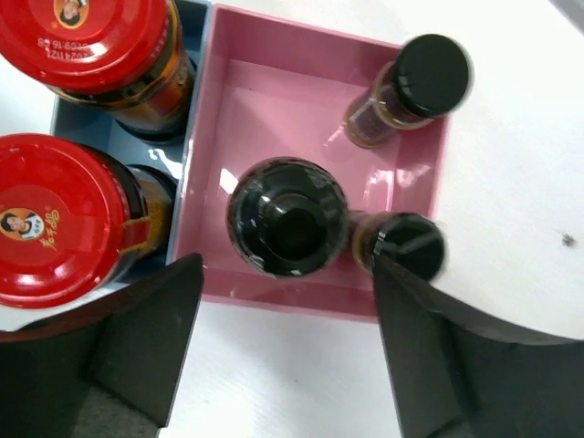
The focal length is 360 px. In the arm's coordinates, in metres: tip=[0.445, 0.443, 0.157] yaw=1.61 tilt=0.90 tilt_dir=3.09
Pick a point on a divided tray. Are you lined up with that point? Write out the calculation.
Divided tray: at (278, 81)
Going straight down, the gripper lands at: (285, 261)
Error right in the image ≈ 0.001 m
Error up in the image ≈ 0.125 m
Image right, in the arm's axes = (cos(yaw), sin(yaw)) = (cos(1.61), sin(1.61)) = (-0.039, 0.999)
Image up, in the arm's axes = (-sin(yaw), cos(yaw)) = (-0.999, -0.039)
Move = error right × image right + error up × image up = 0.001 × (-0.039, 0.999) + 0.125 × (-0.999, -0.039) = (-0.125, -0.004) m
Target = tip + move = (0.445, 0.443) + (-0.125, -0.004) = (0.320, 0.439) m
Distance to move = √((-0.125)² + (-0.004)²) = 0.125 m
Lined up (within 0.02 m)? 0.125 ≥ 0.02, so no
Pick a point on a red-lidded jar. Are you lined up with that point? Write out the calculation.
Red-lidded jar: at (78, 221)
Going straight down, the gripper lands at: (285, 261)
Error right in the image ≈ -0.077 m
Error up in the image ≈ 0.017 m
Image right, in the arm's axes = (cos(yaw), sin(yaw)) = (cos(1.61), sin(1.61)) = (-0.039, 0.999)
Image up, in the arm's axes = (-sin(yaw), cos(yaw)) = (-0.999, -0.039)
Move = error right × image right + error up × image up = -0.077 × (-0.039, 0.999) + 0.017 × (-0.999, -0.039) = (-0.014, -0.078) m
Target = tip + move = (0.445, 0.443) + (-0.014, -0.078) = (0.431, 0.365) m
Distance to move = √((-0.014)² + (-0.078)²) = 0.079 m
Lined up (within 0.02 m)? 0.079 ≥ 0.02, so no
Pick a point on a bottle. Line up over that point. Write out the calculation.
Bottle: at (418, 87)
Going straight down, the gripper lands at: (285, 261)
Error right in the image ≈ 0.065 m
Error up in the image ≈ 0.084 m
Image right, in the arm's axes = (cos(yaw), sin(yaw)) = (cos(1.61), sin(1.61)) = (-0.039, 0.999)
Image up, in the arm's axes = (-sin(yaw), cos(yaw)) = (-0.999, -0.039)
Move = error right × image right + error up × image up = 0.065 × (-0.039, 0.999) + 0.084 × (-0.999, -0.039) = (-0.086, 0.062) m
Target = tip + move = (0.445, 0.443) + (-0.086, 0.062) = (0.359, 0.505) m
Distance to move = √((-0.086)² + 0.062²) = 0.106 m
Lined up to begin with (within 0.02 m)? 0.106 ≥ 0.02, so no
